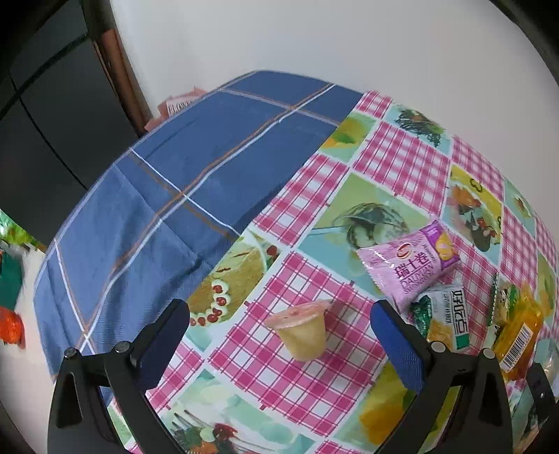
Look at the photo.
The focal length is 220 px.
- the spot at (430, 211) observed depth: 200 millimetres
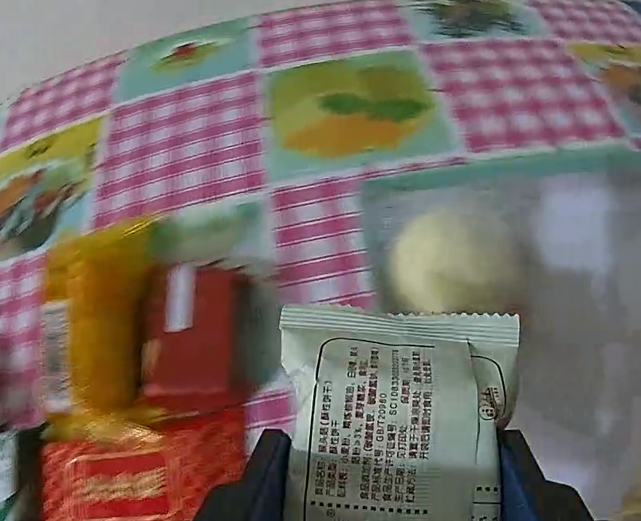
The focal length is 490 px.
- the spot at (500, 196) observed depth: 253 millimetres
